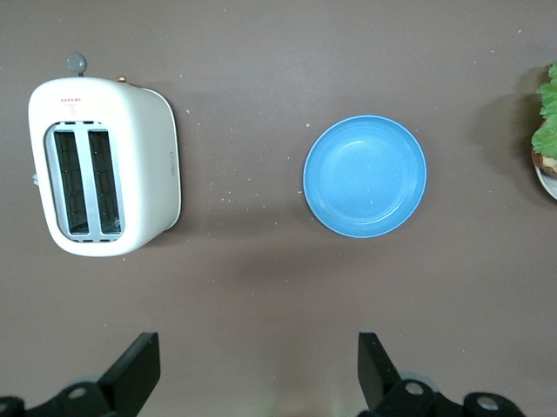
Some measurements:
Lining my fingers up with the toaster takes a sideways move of 22.0 cm left.
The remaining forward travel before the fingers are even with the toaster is 28.7 cm.
